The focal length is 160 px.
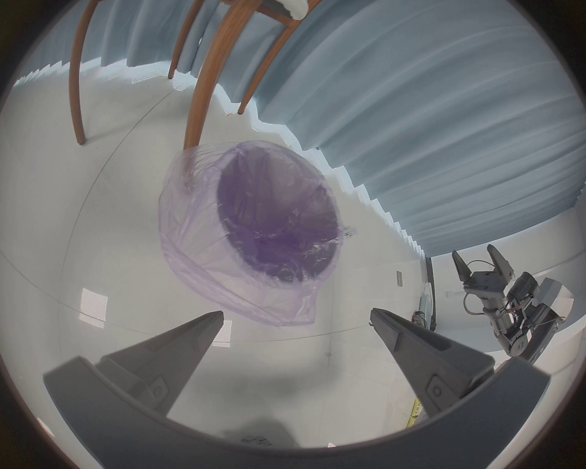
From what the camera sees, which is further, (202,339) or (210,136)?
(210,136)

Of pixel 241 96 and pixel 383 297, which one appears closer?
pixel 241 96

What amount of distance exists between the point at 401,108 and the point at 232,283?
0.742m

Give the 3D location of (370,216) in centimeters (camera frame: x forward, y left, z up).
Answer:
(93.5, -49.3, 11.8)

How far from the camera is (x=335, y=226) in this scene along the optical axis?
28.6cm

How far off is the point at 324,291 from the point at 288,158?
0.467 metres

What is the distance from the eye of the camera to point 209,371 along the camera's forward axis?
0.274 m

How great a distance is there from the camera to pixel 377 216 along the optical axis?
100.6 cm

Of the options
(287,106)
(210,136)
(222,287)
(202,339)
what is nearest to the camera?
(202,339)

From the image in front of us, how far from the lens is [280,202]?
0.990 ft

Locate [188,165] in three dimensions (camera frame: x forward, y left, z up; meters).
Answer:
(0.166, 0.130, 0.088)

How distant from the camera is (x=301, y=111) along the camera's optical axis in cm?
54.2

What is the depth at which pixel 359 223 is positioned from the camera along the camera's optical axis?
827 millimetres

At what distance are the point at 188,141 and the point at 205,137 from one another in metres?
0.276

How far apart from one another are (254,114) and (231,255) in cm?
65.2

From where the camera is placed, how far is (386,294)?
2.808ft

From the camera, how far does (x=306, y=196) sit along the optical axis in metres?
0.295

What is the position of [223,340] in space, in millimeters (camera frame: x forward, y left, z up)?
(319, 166, -252)

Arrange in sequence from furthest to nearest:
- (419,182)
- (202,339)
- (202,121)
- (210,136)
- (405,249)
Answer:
1. (405,249)
2. (419,182)
3. (210,136)
4. (202,121)
5. (202,339)

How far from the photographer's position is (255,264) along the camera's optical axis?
17.3 cm

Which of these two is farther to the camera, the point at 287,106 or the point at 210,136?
the point at 287,106

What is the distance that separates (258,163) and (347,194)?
0.704 meters

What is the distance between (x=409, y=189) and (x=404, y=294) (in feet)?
2.689
